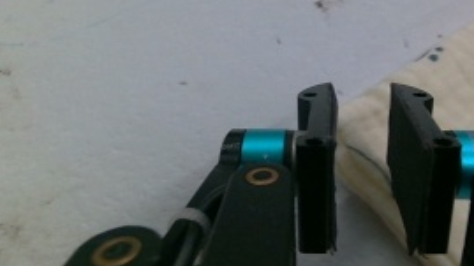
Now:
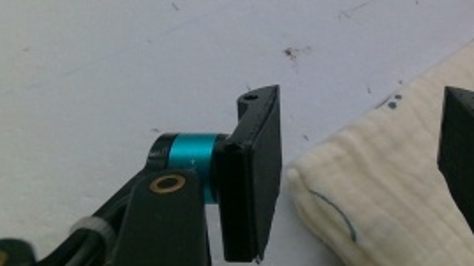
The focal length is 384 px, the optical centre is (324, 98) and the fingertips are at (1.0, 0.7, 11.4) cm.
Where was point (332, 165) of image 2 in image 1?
[370, 119]
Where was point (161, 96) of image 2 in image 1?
[188, 48]
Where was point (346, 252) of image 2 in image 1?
[386, 211]
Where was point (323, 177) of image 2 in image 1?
[360, 131]
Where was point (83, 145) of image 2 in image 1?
[110, 97]
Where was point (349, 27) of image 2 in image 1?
out of view
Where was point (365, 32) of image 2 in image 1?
out of view
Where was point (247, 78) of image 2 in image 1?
[277, 31]
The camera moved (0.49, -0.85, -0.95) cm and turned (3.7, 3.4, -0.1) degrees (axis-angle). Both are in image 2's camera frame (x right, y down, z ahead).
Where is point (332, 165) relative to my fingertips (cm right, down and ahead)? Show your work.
Same point in image 1: (370, 119)
Lens distortion: small
With the camera's turn undone = (370, 119) rotated by (-3.7, -3.4, 0.1) degrees = (347, 144)
Parallax in y = 144 - 165 = -21 px
Pixels from centre = 144 - 98 = 46 px
Depth = (focal length * move down - pixels from centre * move ahead) / parallax = (384 * (-0.85) - 46 * (-0.95)) / (-21) = (-326.4 - (-43.7)) / (-21) = -282.7 / (-21) = 13.5 cm
Right of the camera = (x - centre x) * depth / focal length = (332 - 324) * 13.5 / 384 = 0.3 cm
Down from the camera = (y - centre y) * depth / focal length = (165 - 98) * 13.5 / 384 = 2.4 cm
From the fingertips = (right, down, depth) - fingertips = (0.3, 2.4, 13.5) - (1.0, 0.7, 11.4) = (-0.7, 1.7, 2.1) cm
Would closing now pinch that exact spot? no
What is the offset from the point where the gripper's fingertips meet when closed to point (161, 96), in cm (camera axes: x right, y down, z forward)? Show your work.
Same point in image 1: (188, 48)
Lens distortion: small
With the camera's turn undone = (188, 48) rotated by (-3.7, -3.4, 0.1) degrees = (163, 72)
Parallax in y = 72 - 96 = -24 px
Pixels from centre = 72 - 98 = -26 px
Depth = (focal length * move down - pixels from centre * move ahead) / parallax = (384 * (-0.85) - (-26) * (-0.95)) / (-24) = (-326.4 - 24.7) / (-24) = -351.1 / (-24) = 14.6 cm
Right of the camera = (x - centre x) * depth / focal length = (161 - 324) * 14.6 / 384 = -6.2 cm
Down from the camera = (y - centre y) * depth / focal length = (96 - 98) * 14.6 / 384 = -0.1 cm
From the fingertips = (right, down, depth) - fingertips = (-6.2, -0.1, 14.6) - (1.0, 0.7, 11.4) = (-7.2, -0.8, 3.2) cm
Would closing now pinch that exact spot? no
